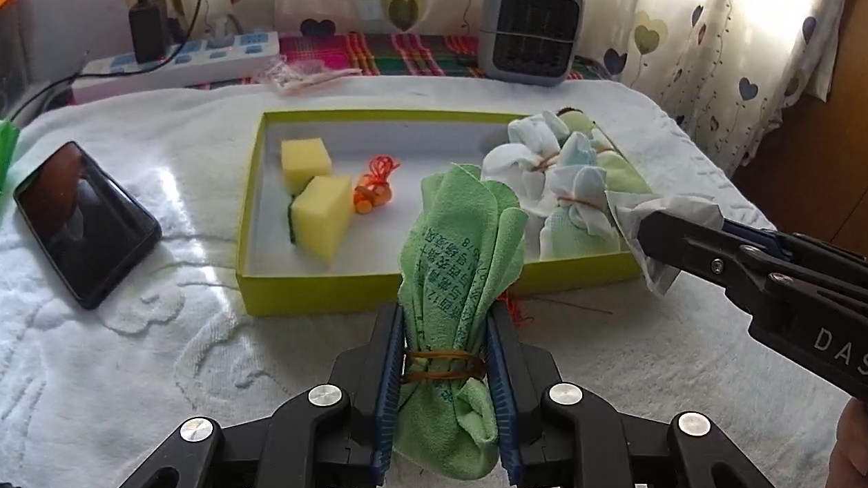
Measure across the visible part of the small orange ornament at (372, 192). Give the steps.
Physical span: about 3.9 cm
Endpoints: (368, 213), (382, 155)
Span in the image = sqrt((382 - 368)^2 + (213 - 155)^2) = 60 px
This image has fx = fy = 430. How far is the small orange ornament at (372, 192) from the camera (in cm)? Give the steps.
Depth = focal length * physical span / span in the image = 430 * 3.9 / 60 = 27.9 cm
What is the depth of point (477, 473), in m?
0.092
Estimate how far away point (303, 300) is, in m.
0.201
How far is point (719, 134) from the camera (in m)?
0.816
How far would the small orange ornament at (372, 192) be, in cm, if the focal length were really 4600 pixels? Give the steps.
Depth = focal length * physical span / span in the image = 4600 * 3.9 / 60 = 299.0 cm
